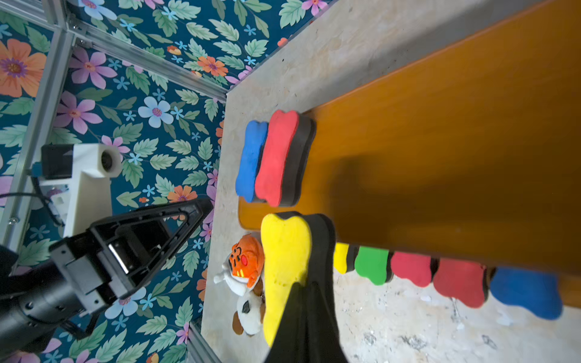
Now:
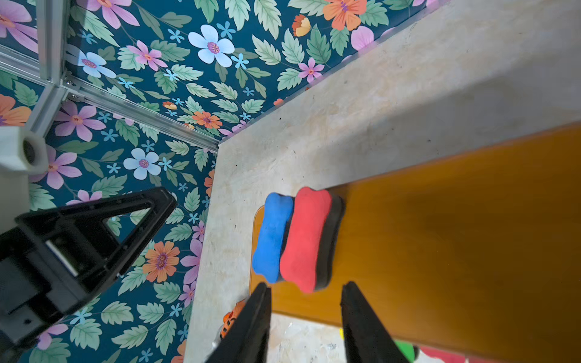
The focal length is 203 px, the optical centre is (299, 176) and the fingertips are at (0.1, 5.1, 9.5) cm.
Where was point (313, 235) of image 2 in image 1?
[281, 154]
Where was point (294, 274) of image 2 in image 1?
[265, 192]
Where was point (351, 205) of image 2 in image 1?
[320, 127]
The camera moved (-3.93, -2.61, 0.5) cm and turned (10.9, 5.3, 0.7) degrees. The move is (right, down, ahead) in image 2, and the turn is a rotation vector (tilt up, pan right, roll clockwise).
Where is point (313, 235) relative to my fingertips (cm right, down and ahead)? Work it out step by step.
In image 1: (281, 154)
Lens distortion: small
With the camera's turn undone = (281, 154) rotated by (-10.9, -5.3, -0.7) degrees = (262, 193)
Disparity in x = 262 - 313 = -51 px
Pixels from centre = 262 - 299 = -37 px
Depth = (focal length * move right - pixels from centre * move ahead) / disparity = (203 * (-3.93) - (-37) * 0.5) / (-51) = (-797.79 - (-18.5)) / (-51) = -779.29 / (-51) = 15.3 cm
Right of the camera ~ 1.1 cm
Down from the camera ~ 4.1 cm
Offset = (right, down, depth) - fingertips = (1.1, 4.1, 15.3) - (0.1, 5.1, 9.5) = (1.0, -1.0, 5.8) cm
If I closed now, would that point be between the fingertips? no
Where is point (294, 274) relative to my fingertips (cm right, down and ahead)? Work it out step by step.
In image 1: (265, 192)
Lens distortion: small
With the camera's turn undone = (265, 192) rotated by (-10.9, -5.3, -0.7) degrees = (244, 233)
Disparity in x = 244 - 294 = -50 px
Pixels from centre = 244 - 299 = -55 px
Depth = (focal length * move right - pixels from centre * move ahead) / disparity = (203 * (-3.93) - (-55) * 0.5) / (-50) = (-797.79 - (-27.5)) / (-50) = -770.29 / (-50) = 15.4 cm
Right of the camera ~ -0.3 cm
Down from the camera ~ 6.9 cm
Offset = (right, down, depth) - fingertips = (-0.3, 6.9, 15.4) - (0.1, 5.1, 9.5) = (-0.4, 1.8, 5.9) cm
If I closed now, would that point be between the fingertips? no
